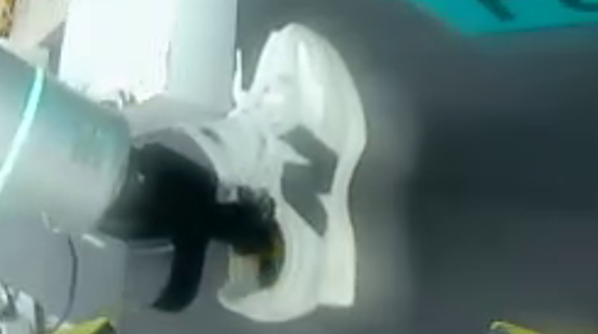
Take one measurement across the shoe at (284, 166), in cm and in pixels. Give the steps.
Physical span ≈ 25.6 cm
Edges: (261, 53), (314, 309)
Apparent span = √((314 - 261)² + (309 - 53)²) = 261 px
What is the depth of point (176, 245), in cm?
35.2
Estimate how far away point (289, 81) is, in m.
0.479
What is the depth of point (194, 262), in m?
0.360
